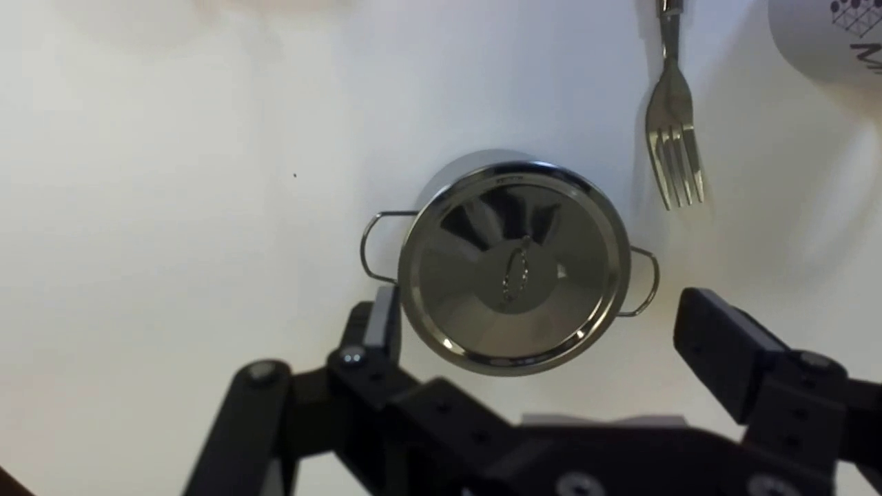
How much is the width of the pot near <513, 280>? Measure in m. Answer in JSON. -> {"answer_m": 0.100}
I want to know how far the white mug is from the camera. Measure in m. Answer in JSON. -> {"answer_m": 0.214}
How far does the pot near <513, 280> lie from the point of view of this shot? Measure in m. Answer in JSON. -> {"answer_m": 0.221}
